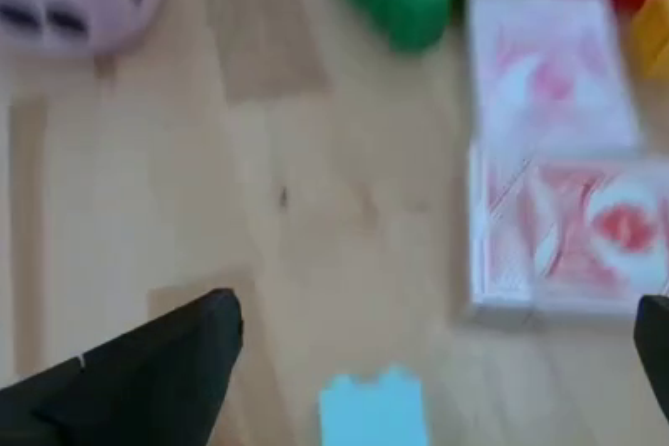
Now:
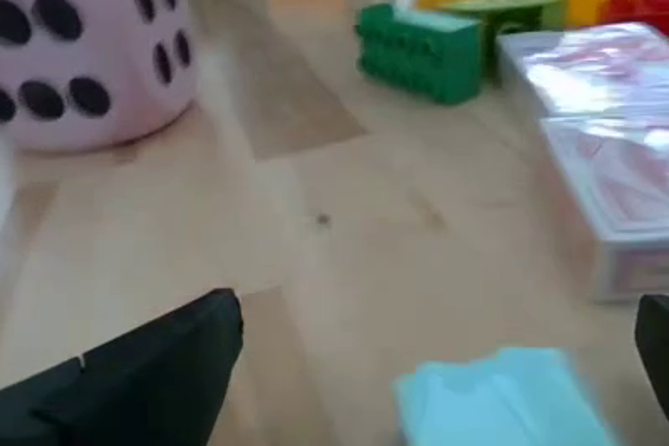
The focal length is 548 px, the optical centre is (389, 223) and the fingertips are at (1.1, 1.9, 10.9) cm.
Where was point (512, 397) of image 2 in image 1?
[388, 421]
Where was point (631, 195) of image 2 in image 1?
[506, 252]
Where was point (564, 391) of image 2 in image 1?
[414, 422]
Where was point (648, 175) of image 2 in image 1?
[526, 231]
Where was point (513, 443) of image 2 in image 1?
out of view
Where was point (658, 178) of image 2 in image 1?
[531, 236]
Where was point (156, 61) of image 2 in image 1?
out of view
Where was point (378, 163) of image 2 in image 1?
[334, 129]
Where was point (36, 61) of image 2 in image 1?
out of view
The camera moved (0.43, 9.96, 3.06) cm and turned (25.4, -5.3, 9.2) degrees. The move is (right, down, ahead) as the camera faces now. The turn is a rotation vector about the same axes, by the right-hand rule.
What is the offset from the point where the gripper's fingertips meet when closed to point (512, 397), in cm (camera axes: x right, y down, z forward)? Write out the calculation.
Match in image 1: (388, 421)
Lens distortion: small
Without the rotation = (388, 421) rotated by (-25.4, 5.3, -9.2) degrees = (515, 770)
Parallax in y = 770 − 397 = 373 px
Pixels from centre = 770 − 223 = 547 px
Depth = (focal length × move down − pixels from centre × move ahead) / parallax = (548 × 9.96 − 547 × 3.06) / 373 = (5458.08 − 1673.82) / 373 = 3784.26 / 373 = 10.1 cm
Right of the camera = (x − centre x) × depth / focal length = (512 − 389) × 10.1 / 548 = 2.3 cm
Down from the camera = (y − centre y) × depth / focal length = (397 − 223) × 10.1 / 548 = 3.2 cm
From the fingertips = (right, down, depth) − fingertips = (2.3, 3.2, 10.1) − (1.1, 1.9, 10.9) = (1.2, 1.3, -0.8) cm
Is that point where the fingertips would close? maybe
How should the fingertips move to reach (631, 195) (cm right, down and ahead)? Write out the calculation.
Match in image 1: (506, 252)
Lens distortion: small
Without the rotation = (506, 252) rotated by (-25.4, 5.3, -9.2) degrees = (605, 495)
Parallax in y = 495 − 195 = 300 px
Pixels from centre = 495 − 223 = 272 px
Depth = (focal length × move down − pixels from centre × move ahead) / parallax = (548 × 9.96 − 272 × 3.06) / 300 = (5458.08 − 832.32) / 300 = 4625.76 / 300 = 15.4 cm
Right of the camera = (x − centre x) × depth / focal length = (631 − 389) × 15.4 / 548 = 6.8 cm
Down from the camera = (y − centre y) × depth / focal length = (195 − 223) × 15.4 / 548 = -0.8 cm
From the fingertips = (right, down, depth) − fingertips = (6.8, -0.8, 15.4) − (1.1, 1.9, 10.9) = (5.7, -2.7, 4.5) cm
Is that point where the fingertips would close? no
